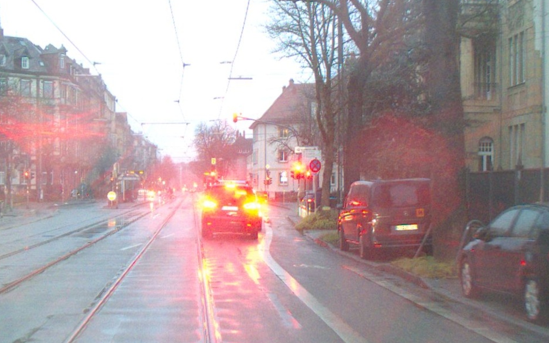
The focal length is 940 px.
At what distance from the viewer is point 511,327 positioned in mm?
11649

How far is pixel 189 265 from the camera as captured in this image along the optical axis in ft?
61.2

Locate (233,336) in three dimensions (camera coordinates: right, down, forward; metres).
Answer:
(-0.44, 1.68, 9.99)

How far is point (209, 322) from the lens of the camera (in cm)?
1093

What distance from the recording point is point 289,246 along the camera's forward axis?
27.3 metres

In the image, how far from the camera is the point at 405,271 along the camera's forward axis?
714 inches

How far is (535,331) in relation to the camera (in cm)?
1140

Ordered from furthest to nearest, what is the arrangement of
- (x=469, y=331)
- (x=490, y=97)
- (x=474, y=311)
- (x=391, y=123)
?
(x=490, y=97) → (x=391, y=123) → (x=474, y=311) → (x=469, y=331)

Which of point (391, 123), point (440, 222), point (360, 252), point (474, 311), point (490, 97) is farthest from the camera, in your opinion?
point (490, 97)

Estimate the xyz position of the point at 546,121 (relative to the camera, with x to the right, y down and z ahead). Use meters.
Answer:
(12.00, -2.11, 42.26)

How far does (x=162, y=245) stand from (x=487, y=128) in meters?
25.2

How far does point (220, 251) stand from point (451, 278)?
8.19 meters

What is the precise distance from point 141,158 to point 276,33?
3256 cm

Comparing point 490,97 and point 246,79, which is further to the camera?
point 246,79

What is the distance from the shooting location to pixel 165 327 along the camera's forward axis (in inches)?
411

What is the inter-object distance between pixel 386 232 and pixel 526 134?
2326 cm

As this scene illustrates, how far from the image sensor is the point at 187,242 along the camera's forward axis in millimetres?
27365

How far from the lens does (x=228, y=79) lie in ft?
209

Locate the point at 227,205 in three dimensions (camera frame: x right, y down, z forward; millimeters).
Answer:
(-1509, 1034, 29969)

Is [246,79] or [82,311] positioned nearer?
[82,311]

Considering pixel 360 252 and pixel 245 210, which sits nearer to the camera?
pixel 360 252

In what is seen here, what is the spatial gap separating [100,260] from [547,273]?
1076cm

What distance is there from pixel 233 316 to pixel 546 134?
33.5 m
